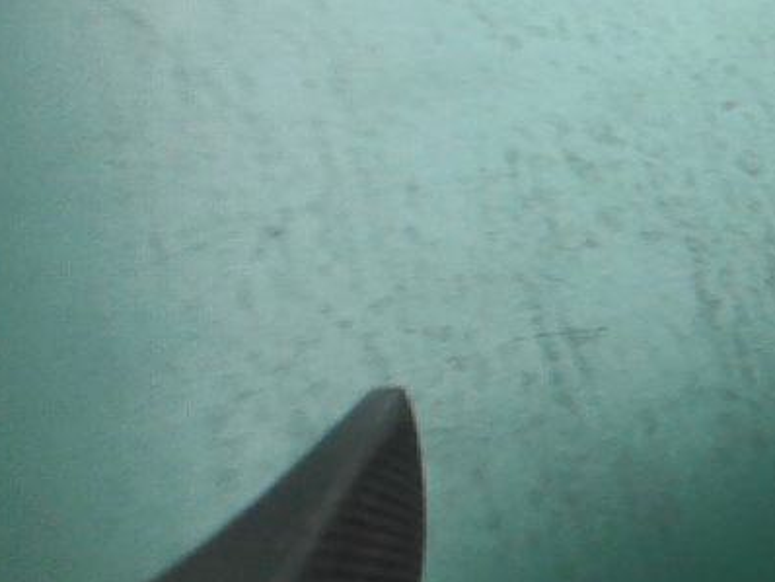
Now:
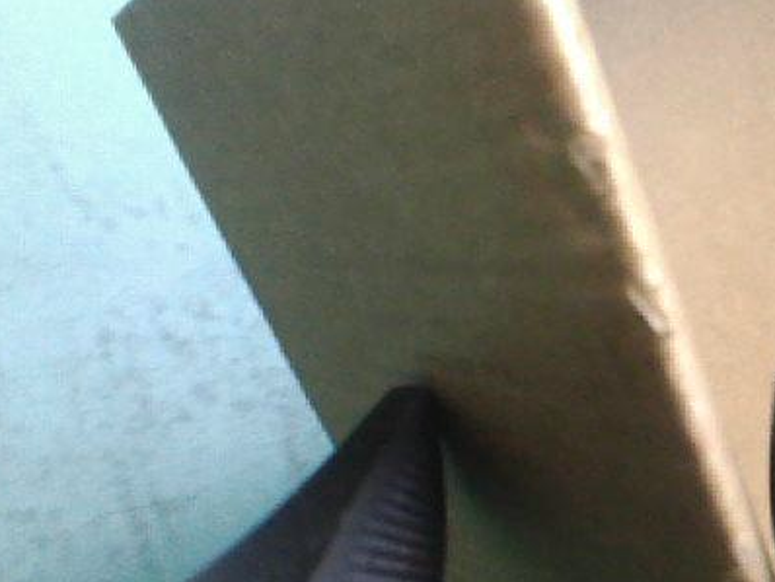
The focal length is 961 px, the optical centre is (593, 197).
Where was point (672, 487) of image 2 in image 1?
moved
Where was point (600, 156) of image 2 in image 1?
moved
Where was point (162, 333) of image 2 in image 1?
[569, 156]
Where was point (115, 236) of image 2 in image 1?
[517, 55]
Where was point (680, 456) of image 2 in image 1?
moved
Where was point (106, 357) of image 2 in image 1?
[513, 176]
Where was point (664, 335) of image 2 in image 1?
moved
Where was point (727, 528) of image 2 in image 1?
moved
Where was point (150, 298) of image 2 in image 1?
[555, 120]
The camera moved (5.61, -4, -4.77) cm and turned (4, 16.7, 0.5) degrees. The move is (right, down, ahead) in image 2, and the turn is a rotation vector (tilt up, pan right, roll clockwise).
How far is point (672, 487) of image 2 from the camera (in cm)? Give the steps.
In image 1: it moved, so can't triangulate
Depth ≈ 9.5 cm
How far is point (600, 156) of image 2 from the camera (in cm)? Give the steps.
In image 1: it moved, so can't triangulate
Depth ≈ 8.6 cm
